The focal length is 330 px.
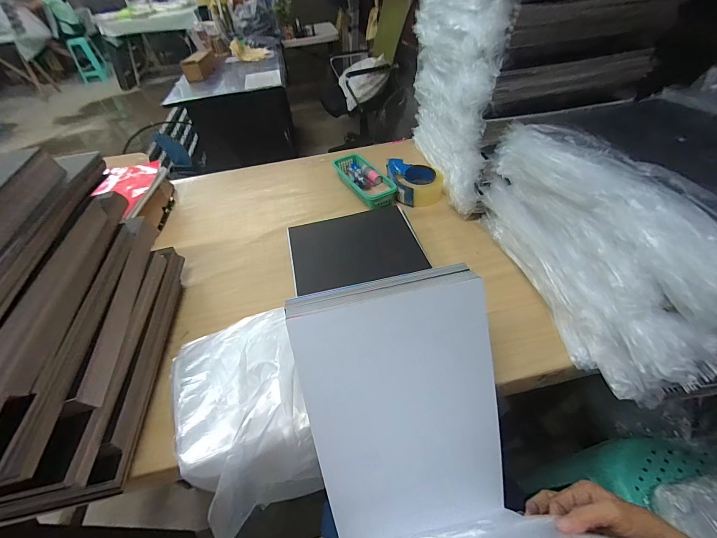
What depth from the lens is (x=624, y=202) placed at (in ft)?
1.21

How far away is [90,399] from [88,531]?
979 mm

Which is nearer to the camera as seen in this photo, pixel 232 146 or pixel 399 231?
pixel 399 231

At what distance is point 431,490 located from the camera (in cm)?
47.1

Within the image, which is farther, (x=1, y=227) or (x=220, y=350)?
(x=220, y=350)

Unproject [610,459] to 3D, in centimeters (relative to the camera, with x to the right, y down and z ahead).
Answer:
(51.7, 39.0, 68.2)

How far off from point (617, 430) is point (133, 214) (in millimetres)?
1171

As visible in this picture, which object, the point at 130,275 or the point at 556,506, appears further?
the point at 130,275

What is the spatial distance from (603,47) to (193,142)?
2.53 metres

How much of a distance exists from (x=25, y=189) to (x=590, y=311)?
29.79 inches

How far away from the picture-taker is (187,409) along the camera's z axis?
494 mm

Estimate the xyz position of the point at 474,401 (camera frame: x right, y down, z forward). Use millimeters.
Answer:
(163, 185, 463)

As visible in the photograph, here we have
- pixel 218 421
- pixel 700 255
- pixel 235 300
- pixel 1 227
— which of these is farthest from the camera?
pixel 235 300

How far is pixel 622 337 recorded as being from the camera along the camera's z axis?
0.39m

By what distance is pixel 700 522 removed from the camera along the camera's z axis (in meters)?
0.53

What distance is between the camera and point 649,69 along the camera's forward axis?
552 mm

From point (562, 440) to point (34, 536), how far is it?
5.845ft

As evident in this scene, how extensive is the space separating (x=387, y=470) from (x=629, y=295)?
0.38m

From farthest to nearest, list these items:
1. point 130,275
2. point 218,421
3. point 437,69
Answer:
point 437,69 > point 130,275 > point 218,421

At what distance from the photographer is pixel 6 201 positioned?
38.0 cm

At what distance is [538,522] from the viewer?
1.182 ft

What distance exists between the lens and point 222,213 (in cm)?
88.6

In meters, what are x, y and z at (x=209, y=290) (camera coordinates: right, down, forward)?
(-0.315, 0.045, 0.687)
